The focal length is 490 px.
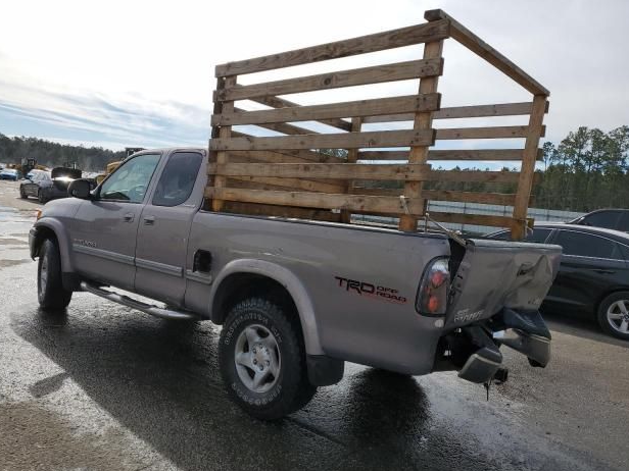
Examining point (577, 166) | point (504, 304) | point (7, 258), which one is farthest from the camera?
point (577, 166)

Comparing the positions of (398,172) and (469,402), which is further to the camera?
(469,402)

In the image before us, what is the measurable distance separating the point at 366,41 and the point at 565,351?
15.4 feet

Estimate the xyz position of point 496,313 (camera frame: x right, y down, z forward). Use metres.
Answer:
(1.35, 0.58, 3.64)

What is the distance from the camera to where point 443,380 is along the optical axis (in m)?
4.59

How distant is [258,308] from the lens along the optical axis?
3343mm

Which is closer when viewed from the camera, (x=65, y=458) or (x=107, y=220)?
(x=65, y=458)

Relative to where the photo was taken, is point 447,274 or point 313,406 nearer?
point 447,274

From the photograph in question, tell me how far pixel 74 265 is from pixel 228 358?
2620mm

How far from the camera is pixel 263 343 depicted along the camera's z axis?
3389mm

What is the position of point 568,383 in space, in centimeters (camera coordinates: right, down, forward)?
(248, 145, 479)

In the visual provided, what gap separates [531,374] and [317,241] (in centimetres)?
321

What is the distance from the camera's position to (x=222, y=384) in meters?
3.95

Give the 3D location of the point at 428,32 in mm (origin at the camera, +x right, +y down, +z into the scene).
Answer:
(652, -1166, 2817)

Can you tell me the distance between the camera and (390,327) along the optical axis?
9.02 ft

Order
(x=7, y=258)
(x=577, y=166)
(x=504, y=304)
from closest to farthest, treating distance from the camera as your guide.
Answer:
(x=504, y=304), (x=7, y=258), (x=577, y=166)

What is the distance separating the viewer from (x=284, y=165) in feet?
11.7

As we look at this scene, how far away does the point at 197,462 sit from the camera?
2794 millimetres

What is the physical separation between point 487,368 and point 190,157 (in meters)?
3.08

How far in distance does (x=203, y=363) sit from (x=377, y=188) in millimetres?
2458

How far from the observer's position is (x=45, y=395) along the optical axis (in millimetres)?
3473

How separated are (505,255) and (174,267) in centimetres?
256

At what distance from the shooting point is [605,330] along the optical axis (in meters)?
6.90
